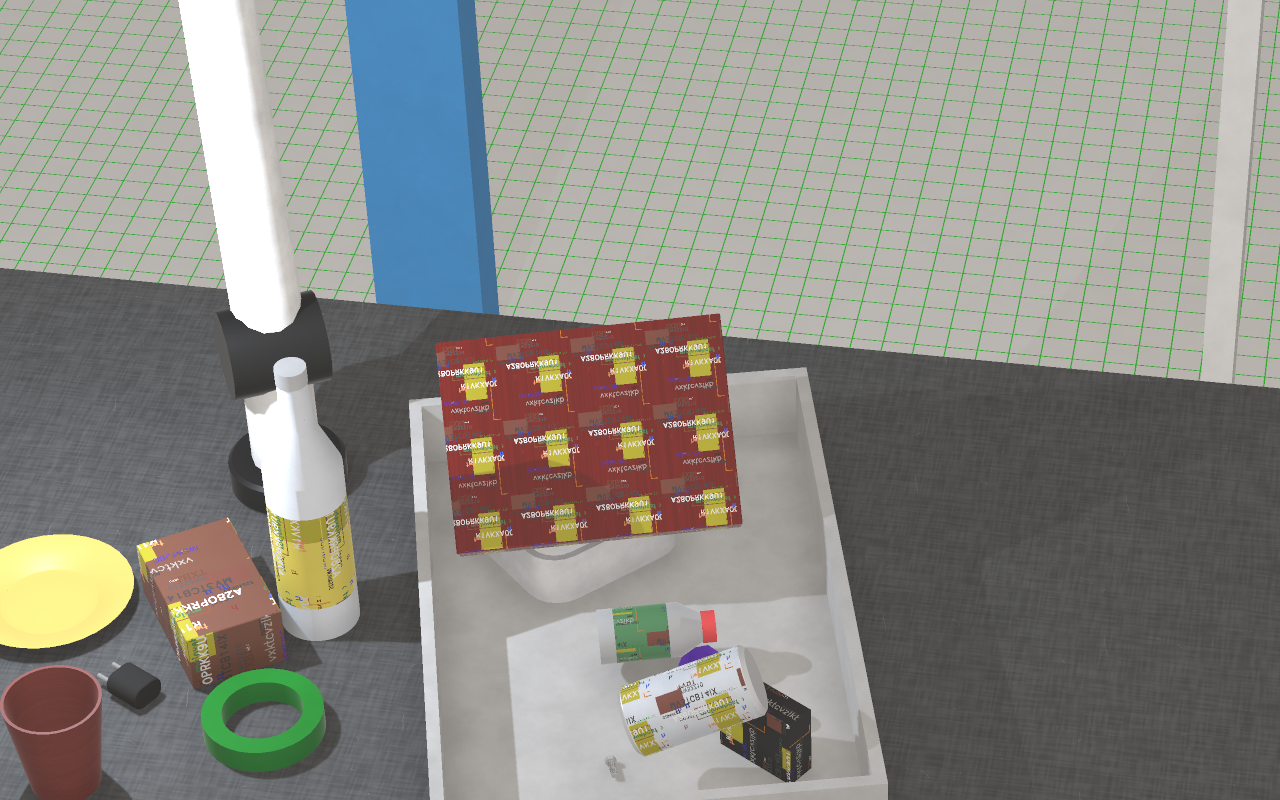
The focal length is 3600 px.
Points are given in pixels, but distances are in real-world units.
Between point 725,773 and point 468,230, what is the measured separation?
6.381 ft

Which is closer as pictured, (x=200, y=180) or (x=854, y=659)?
(x=854, y=659)

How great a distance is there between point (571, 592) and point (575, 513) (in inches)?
3.76

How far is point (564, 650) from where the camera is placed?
11.179 ft

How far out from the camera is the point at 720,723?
3195 mm

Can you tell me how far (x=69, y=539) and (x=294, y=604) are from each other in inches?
10.73

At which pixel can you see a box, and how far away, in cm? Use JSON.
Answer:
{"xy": [212, 603], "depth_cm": 339.1}

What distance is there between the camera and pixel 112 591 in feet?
11.443

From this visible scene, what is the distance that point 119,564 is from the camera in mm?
3511

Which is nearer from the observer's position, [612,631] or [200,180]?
[612,631]

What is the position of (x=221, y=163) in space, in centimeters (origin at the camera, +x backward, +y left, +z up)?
(-340.2, 39.5, 22.3)

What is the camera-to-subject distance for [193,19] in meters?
3.340

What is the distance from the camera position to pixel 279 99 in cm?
580.6

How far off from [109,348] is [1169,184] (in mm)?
2209

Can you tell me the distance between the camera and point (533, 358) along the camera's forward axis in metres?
3.415

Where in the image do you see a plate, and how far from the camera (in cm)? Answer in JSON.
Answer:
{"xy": [60, 589], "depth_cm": 350.4}

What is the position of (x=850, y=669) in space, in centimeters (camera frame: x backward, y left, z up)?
(-328.0, -19.2, -24.5)

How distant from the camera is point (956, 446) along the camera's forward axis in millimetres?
3629

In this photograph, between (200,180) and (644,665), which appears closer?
(644,665)
